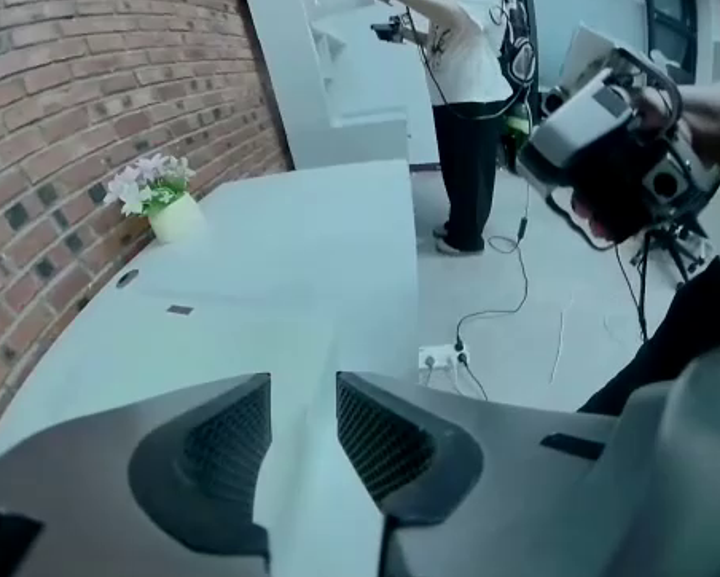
Query: which one closer to camera, the spot at (x=416, y=139) or the spot at (x=381, y=117)?
Result: The spot at (x=381, y=117).
Query: Please determine how far apart the spot at (x=150, y=262) and the spot at (x=416, y=139) are. Measure in metres.
Result: 2.33 metres.
Query: How distant is the spot at (x=367, y=66) from the spot at (x=158, y=158)? Measure in metres.
Result: 2.02 metres.
Query: is the spot at (x=373, y=67) behind the spot at (x=158, y=158) depth-wise
Write 1 for yes and 0 for no.
Result: 1
Query: What is the Euclidean distance between the spot at (x=373, y=67) and the spot at (x=419, y=172)? Measure in metres.
Result: 1.09 metres.
Query: When you look at this picture and think about how far things are from the camera, which would you say is nearer, the spot at (x=419, y=172) or the spot at (x=367, y=66)?
Result: The spot at (x=367, y=66).
Query: Depth of the spot at (x=150, y=262) from the viewer? Measure in metres.
Result: 0.38 metres.
